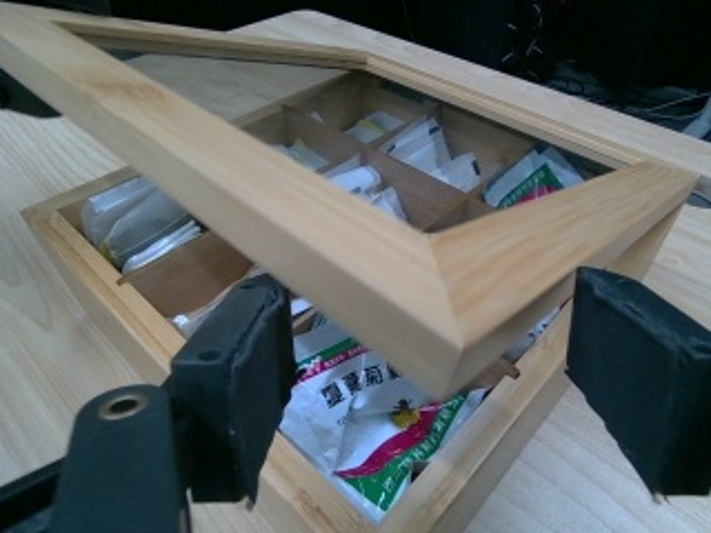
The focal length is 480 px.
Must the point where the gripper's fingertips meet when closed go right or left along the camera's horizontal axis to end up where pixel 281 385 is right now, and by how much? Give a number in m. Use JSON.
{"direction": "left", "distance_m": 0.030}

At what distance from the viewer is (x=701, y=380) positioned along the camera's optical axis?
2.35 inches

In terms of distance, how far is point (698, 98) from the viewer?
1741 mm

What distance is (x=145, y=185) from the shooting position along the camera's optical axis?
245mm

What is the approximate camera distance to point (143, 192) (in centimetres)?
24.4

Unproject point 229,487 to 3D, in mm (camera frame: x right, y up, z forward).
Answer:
(-17, -30, 67)

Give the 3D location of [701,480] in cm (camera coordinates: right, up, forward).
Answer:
(4.9, -3.1, 6.5)

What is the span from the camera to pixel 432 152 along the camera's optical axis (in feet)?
0.961

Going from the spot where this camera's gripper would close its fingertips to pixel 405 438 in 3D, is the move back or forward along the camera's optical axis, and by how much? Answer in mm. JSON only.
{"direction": "forward", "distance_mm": 55}

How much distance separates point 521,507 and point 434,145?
0.202m

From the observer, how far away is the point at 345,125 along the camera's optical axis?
1.127 ft

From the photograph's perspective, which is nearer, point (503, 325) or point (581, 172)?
point (503, 325)

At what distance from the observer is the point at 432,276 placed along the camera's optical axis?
0.089m

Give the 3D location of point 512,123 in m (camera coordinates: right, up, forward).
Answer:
(0.094, 0.086, 0.283)

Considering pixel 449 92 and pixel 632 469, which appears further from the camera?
pixel 449 92

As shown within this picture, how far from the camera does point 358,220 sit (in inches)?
3.95

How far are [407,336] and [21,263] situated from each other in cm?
32.6

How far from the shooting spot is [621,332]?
73mm

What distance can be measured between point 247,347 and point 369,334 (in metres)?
0.024

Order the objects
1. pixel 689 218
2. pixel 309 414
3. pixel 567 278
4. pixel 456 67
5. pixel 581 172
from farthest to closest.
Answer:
1. pixel 456 67
2. pixel 689 218
3. pixel 581 172
4. pixel 309 414
5. pixel 567 278

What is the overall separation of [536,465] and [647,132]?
13.74 inches

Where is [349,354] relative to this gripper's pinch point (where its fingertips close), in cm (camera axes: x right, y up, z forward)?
(-1.9, -2.5, 6.3)

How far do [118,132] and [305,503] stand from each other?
11.1 centimetres

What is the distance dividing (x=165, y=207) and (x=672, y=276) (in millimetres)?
302

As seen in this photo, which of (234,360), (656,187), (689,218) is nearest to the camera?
(234,360)

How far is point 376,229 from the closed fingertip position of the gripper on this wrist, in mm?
23

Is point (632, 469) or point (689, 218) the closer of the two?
point (632, 469)
